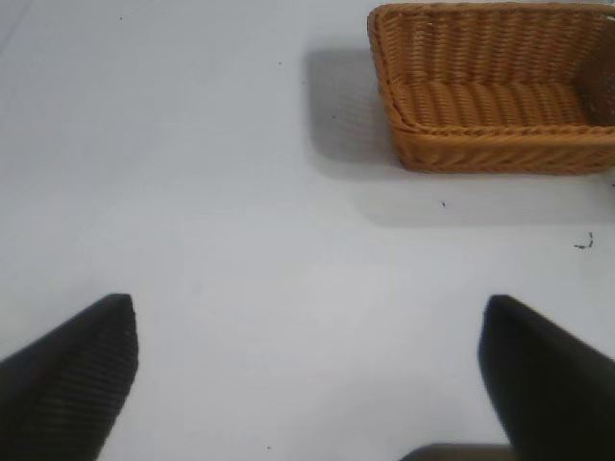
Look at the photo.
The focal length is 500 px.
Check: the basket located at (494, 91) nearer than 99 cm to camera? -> yes
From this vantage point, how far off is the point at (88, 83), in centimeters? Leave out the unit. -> 47.5
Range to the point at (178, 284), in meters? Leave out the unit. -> 0.359
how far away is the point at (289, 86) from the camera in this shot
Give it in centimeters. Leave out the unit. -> 49.6
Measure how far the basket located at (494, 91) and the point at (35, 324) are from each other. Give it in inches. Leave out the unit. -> 17.7
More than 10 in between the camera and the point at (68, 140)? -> yes
